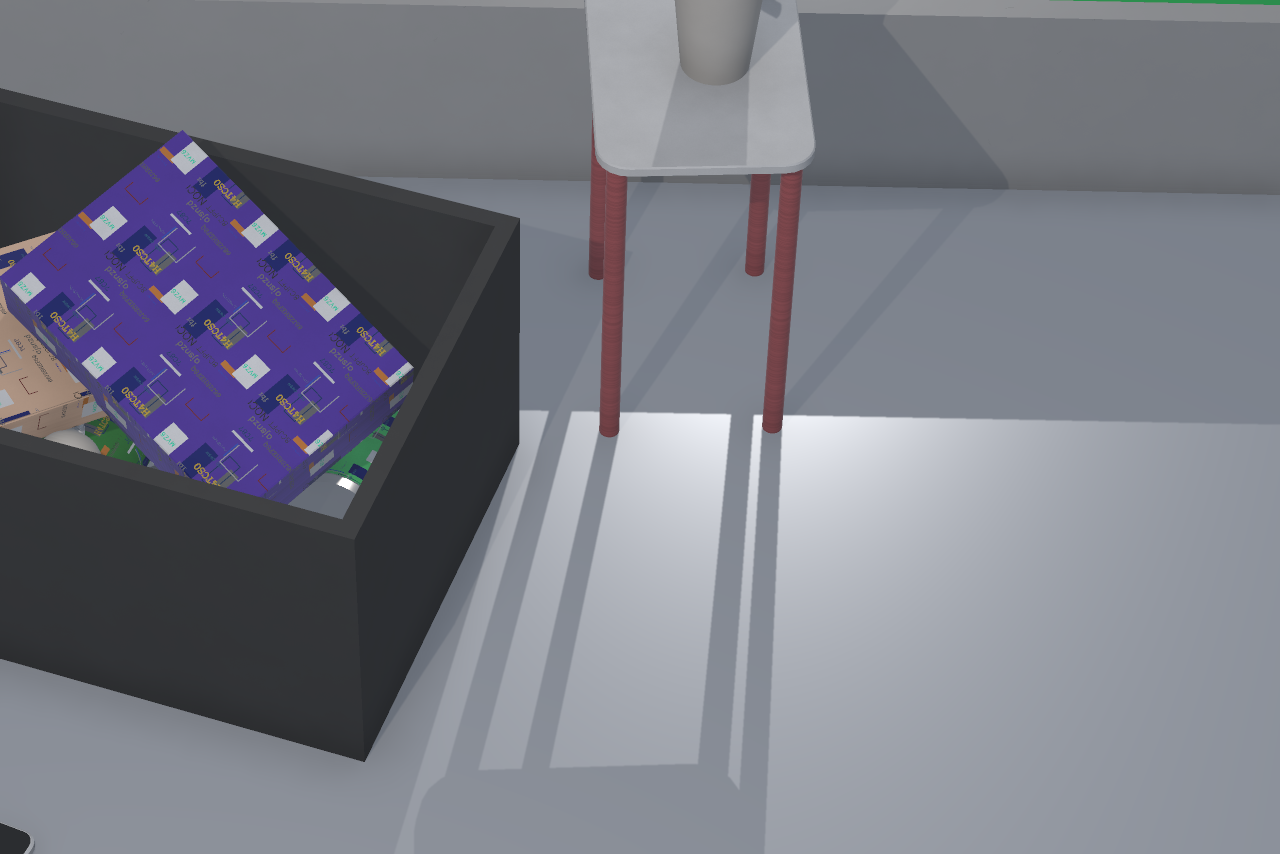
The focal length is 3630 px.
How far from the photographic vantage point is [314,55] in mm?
2661

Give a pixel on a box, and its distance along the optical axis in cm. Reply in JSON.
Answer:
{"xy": [207, 330], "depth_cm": 230.7}

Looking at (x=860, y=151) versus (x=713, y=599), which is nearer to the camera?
(x=713, y=599)

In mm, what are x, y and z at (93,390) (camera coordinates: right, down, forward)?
(-350, -23, 2323)

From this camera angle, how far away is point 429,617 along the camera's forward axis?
243.5 cm

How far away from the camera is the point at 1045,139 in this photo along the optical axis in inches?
107.15

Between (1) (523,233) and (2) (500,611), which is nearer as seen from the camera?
(2) (500,611)

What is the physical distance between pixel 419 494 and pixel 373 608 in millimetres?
86

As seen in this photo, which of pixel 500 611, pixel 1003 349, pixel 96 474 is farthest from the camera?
pixel 1003 349

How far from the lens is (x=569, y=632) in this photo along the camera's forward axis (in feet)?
8.019

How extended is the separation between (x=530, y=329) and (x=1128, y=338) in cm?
43.6

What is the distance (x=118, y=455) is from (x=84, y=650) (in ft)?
0.433

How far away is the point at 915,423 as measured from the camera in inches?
101.75

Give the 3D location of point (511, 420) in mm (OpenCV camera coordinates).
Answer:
(-89, -5, 2520)

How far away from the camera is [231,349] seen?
2304mm

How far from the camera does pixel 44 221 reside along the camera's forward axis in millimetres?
2536

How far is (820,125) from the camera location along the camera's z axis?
2.711 meters

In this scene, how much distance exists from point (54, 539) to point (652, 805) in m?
0.420
